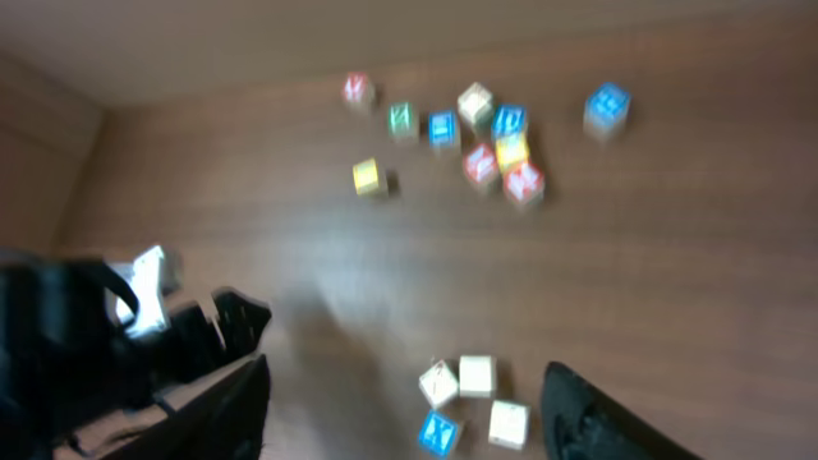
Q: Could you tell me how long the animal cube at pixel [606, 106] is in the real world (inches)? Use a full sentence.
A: The longest side of the animal cube at pixel [606, 106] is approximately 2.3 inches.
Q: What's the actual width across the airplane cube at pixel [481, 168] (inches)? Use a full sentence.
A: The airplane cube at pixel [481, 168] measures 1.4 inches across.
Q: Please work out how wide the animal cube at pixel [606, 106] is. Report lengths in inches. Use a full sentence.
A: To grasp the animal cube at pixel [606, 106], the gripper must open about 1.5 inches.
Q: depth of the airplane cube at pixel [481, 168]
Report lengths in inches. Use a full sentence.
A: The camera is separated from the airplane cube at pixel [481, 168] by 17.3 inches.
